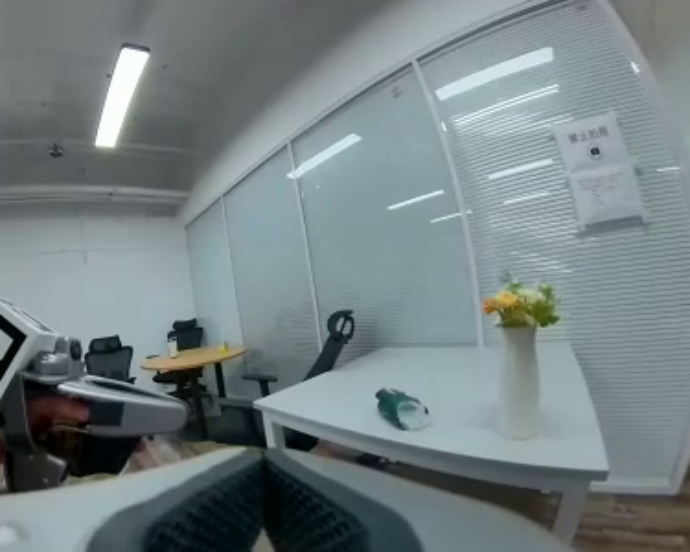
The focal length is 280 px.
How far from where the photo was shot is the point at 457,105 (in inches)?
56.92

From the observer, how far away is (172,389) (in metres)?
2.787

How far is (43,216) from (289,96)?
3.227 metres

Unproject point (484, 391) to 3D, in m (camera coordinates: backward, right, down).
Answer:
(-0.826, 0.455, 0.343)

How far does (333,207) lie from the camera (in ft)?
6.382

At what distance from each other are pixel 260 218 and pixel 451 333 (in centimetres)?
181.8

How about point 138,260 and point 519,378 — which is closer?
point 519,378

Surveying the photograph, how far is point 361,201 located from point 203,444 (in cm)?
228.8

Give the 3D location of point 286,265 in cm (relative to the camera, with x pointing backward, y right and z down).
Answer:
(-223.6, -47.4, -8.8)

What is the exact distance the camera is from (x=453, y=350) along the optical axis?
142.1 cm

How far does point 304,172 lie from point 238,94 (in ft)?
4.730

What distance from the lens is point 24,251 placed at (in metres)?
1.884

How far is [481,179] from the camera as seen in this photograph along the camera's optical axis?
4.634 ft

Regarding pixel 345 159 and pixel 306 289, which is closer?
pixel 345 159

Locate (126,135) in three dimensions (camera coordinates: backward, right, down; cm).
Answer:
(-271.3, -268.1, -197.3)

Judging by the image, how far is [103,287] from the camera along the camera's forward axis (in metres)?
2.547

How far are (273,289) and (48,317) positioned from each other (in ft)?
9.019

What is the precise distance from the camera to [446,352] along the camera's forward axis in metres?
1.395

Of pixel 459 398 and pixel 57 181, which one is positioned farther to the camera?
pixel 57 181

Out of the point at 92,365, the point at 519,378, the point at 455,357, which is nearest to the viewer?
the point at 519,378

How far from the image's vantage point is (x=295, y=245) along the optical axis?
216.7 cm

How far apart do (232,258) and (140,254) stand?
1.510m

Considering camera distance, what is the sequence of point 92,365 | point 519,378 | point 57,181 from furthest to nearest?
point 57,181, point 92,365, point 519,378
